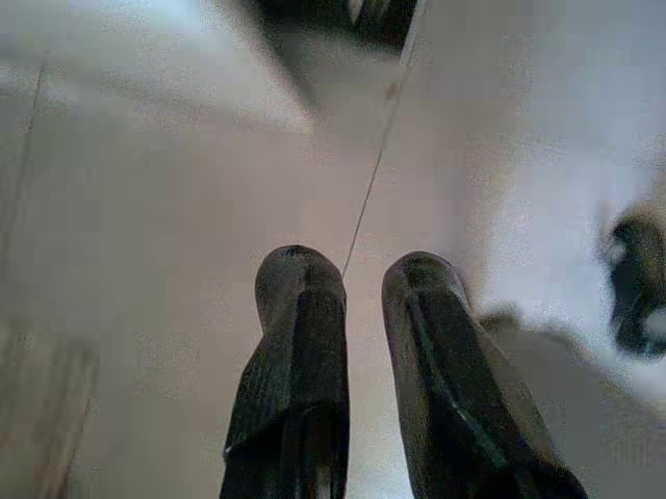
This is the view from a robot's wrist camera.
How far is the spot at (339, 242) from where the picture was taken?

24.9 inches.

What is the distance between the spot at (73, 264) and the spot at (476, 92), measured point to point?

31.9 inches.

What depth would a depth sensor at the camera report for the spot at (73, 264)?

33.2 inches.

